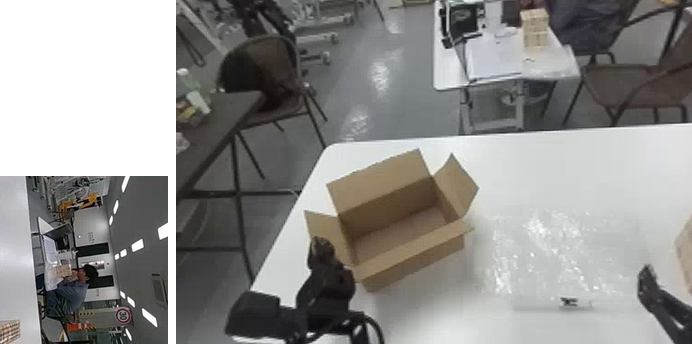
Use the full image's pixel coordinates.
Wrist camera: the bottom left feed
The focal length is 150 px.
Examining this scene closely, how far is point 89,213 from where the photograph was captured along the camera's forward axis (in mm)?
7506

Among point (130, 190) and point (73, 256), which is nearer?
point (73, 256)

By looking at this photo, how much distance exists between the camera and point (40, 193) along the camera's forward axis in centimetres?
376.9

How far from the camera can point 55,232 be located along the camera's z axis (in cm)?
128.5

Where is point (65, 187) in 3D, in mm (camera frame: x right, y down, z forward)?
(-608, -2361, 4882)

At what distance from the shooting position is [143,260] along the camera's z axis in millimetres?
5061

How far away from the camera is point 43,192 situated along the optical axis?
152.10 inches

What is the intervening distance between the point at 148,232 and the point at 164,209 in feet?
3.384

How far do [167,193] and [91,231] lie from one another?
4.569 meters

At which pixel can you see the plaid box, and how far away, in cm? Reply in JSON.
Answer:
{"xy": [3, 333], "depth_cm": 21.0}

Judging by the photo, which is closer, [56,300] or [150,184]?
[56,300]

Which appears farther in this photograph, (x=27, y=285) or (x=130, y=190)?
(x=130, y=190)

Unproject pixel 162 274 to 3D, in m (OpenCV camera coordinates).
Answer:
(1.861, 0.343, 3.854)

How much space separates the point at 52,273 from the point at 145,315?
517.7 cm

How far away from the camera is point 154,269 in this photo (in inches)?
169.73

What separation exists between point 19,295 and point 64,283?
1.358 meters

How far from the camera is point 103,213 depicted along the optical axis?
296.69 inches

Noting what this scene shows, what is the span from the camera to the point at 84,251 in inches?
304.11
